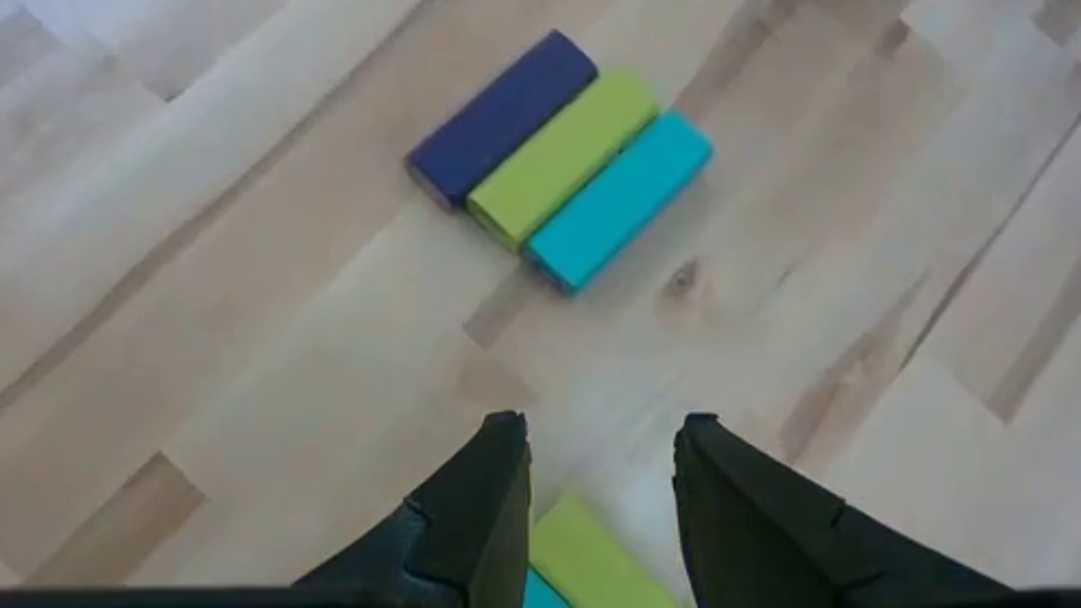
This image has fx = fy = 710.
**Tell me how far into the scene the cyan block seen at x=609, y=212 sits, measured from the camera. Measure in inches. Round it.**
About 10 inches from the camera.

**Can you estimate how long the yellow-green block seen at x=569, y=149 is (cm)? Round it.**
That's around 8 centimetres.

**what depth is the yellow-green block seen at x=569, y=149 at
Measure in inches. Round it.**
10 inches or so.

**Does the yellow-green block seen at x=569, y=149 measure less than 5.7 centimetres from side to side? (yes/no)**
Yes

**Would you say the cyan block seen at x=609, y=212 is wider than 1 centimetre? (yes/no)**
Yes

